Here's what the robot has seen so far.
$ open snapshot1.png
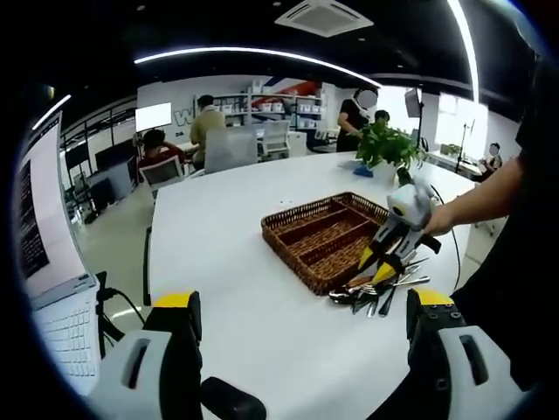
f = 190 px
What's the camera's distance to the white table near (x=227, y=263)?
395 millimeters
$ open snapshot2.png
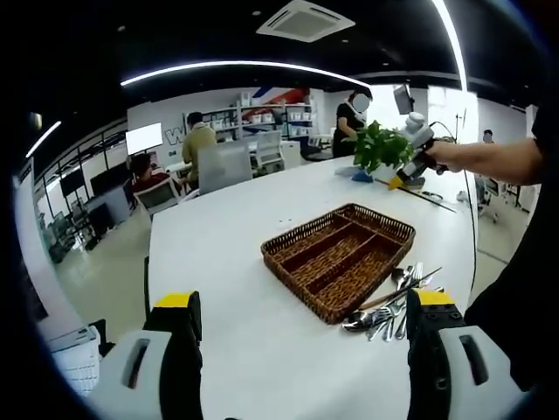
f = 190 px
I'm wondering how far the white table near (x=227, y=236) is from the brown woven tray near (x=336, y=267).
366 millimeters
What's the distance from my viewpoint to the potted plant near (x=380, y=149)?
763 millimeters
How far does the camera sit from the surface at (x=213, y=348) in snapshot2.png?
237 millimeters
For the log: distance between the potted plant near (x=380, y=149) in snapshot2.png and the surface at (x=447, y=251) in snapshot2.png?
552 millimeters
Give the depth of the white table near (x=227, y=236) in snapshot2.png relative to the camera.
566 millimeters
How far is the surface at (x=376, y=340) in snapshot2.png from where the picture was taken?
239 millimeters
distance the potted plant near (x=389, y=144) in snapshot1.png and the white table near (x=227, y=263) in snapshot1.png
837 millimeters
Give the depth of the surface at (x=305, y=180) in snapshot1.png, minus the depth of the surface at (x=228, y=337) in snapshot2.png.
635 millimeters
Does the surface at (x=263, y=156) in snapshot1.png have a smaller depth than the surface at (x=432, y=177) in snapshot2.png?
no
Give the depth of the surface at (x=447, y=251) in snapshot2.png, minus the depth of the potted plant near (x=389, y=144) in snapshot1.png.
-356 millimeters
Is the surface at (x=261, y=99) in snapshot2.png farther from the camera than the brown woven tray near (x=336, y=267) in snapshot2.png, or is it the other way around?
the surface at (x=261, y=99) in snapshot2.png
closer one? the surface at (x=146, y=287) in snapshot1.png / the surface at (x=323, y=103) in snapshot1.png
the surface at (x=146, y=287) in snapshot1.png
